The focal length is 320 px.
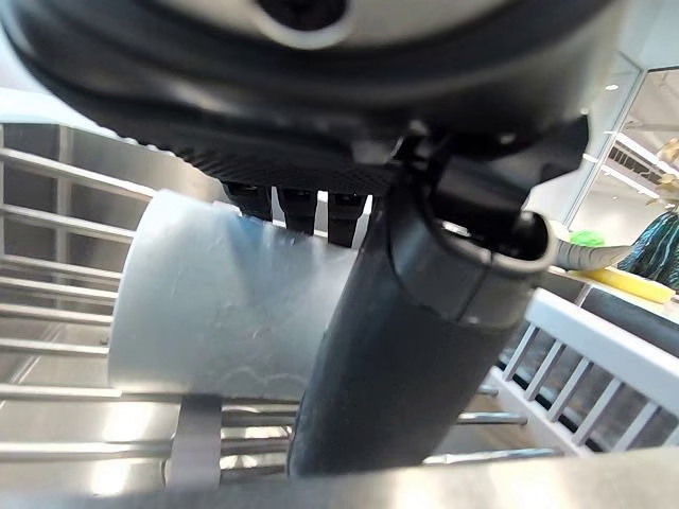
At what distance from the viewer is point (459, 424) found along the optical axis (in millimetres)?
173

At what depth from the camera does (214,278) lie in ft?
0.307

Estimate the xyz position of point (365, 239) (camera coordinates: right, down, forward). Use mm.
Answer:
(2, -6, 66)

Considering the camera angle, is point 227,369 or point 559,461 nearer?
point 559,461

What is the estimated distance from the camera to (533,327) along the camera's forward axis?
0.776 ft

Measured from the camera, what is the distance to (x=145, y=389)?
0.094 m

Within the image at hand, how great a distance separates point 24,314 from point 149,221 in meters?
0.128

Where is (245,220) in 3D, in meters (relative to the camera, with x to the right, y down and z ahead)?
(-0.035, -0.015, 0.104)

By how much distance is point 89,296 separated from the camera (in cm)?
16.6

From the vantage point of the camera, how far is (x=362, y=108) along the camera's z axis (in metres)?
0.053

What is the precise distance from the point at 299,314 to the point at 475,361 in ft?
0.173

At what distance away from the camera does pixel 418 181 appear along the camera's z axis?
6.1 centimetres

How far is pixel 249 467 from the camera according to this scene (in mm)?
104

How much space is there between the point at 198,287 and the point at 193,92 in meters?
0.055

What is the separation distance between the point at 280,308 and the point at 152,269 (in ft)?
0.119

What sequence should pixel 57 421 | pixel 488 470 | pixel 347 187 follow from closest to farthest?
1. pixel 488 470
2. pixel 347 187
3. pixel 57 421

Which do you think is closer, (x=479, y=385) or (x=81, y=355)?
(x=479, y=385)

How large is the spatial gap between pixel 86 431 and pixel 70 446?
39mm

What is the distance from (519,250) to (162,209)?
98 mm

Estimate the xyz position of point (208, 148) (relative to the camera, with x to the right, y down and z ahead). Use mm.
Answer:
(-28, -22, 62)

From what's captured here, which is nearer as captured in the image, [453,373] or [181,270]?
[453,373]

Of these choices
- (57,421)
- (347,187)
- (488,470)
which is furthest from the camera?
(57,421)

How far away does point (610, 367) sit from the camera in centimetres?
19.1
